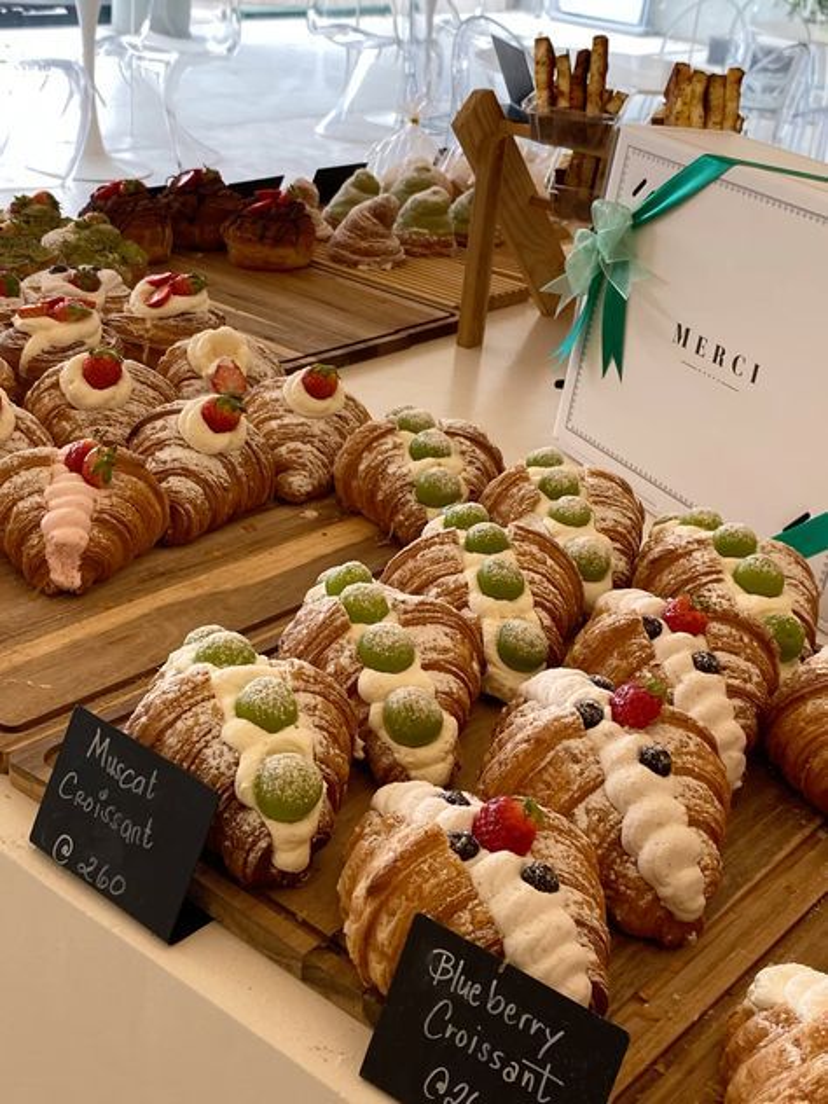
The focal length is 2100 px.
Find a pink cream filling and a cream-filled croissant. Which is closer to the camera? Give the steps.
Pink cream filling: pixel (67, 524), depth ≈ 119.5 cm
Cream-filled croissant: pixel (621, 790), depth ≈ 97.6 cm
Depths: 97.6 < 119.5
Answer: cream-filled croissant
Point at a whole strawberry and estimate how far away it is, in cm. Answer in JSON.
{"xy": [507, 823], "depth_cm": 91.3}
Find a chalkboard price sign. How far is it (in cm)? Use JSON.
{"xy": [124, 821], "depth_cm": 95.5}
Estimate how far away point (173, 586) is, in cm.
123.7
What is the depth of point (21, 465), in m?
1.225
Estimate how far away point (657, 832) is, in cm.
96.9
